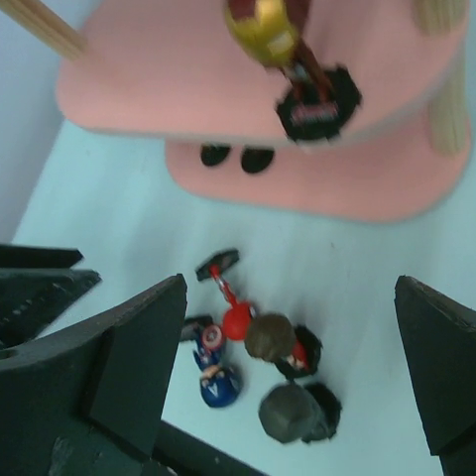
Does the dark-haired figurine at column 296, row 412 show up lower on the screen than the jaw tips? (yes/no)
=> Yes
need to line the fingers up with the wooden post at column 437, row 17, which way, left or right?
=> right
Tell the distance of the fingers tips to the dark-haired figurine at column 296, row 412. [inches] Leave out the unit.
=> 7.9
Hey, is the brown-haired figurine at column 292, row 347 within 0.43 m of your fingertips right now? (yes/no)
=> Yes
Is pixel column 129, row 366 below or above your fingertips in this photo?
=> Below
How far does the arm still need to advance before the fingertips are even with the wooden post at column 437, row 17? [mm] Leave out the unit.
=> 164
